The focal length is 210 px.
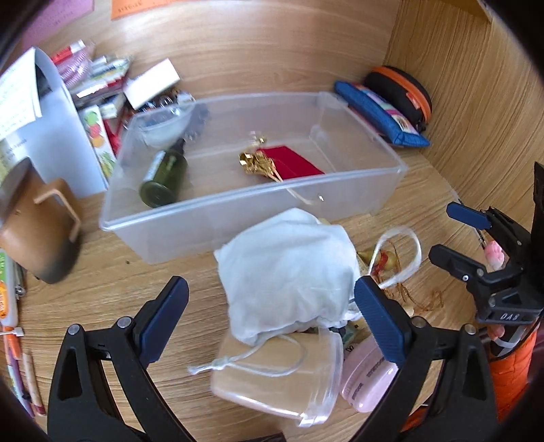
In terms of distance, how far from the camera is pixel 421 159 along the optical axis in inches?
12.88

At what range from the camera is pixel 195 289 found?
0.528 ft

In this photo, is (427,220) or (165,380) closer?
(165,380)

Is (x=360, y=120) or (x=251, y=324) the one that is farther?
(x=360, y=120)

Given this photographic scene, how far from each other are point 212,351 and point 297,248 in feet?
0.351

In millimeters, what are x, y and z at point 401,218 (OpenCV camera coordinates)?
(166, -2, 230)

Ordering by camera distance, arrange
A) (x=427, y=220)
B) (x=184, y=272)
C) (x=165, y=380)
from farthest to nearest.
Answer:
(x=427, y=220)
(x=184, y=272)
(x=165, y=380)

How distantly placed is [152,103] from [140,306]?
0.248 m

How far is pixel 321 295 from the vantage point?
9.6 cm

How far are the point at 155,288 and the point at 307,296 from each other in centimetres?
13.6

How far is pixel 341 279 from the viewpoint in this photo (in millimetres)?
104

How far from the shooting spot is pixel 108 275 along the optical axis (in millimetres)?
152

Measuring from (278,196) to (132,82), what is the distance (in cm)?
24.3

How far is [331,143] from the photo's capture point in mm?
271

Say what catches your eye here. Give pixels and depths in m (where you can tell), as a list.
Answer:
- brown lidded mug [33, 225]
- pink case [367, 373]: 0.090 m
- clear plastic bin [238, 214]
- beige tube [272, 384]: 0.080 m
- dark green dropper bottle [163, 177]: 0.175 m
- red velvet pouch [292, 163]

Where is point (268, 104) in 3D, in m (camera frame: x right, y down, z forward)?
(-0.004, -0.145, 0.235)

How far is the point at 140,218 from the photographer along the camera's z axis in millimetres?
111

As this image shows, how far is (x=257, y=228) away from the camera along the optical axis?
0.150m
